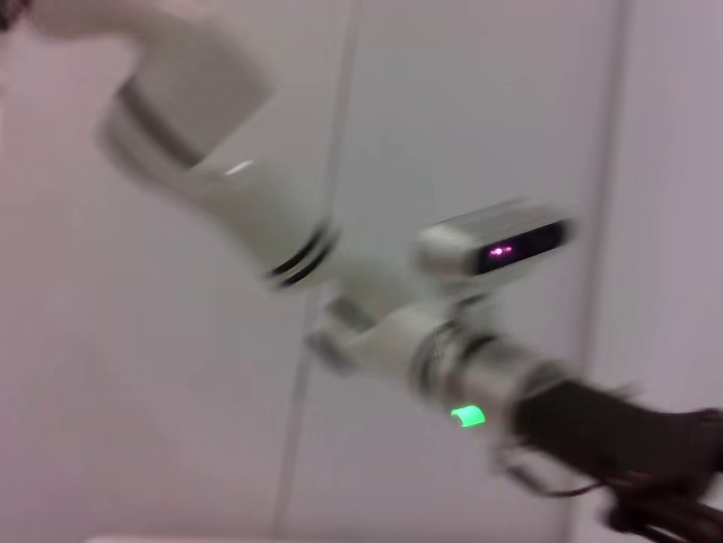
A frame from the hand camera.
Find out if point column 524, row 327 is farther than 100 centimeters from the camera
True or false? false
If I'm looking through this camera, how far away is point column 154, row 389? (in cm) I'd estimate 72.2 centimeters.
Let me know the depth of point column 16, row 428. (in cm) 69.4 centimeters from the camera.
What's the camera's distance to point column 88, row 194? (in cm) 72.1 centimeters from the camera.
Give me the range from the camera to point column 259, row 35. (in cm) Close to 76.5 centimeters.
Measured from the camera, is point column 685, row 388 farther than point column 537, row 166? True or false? false
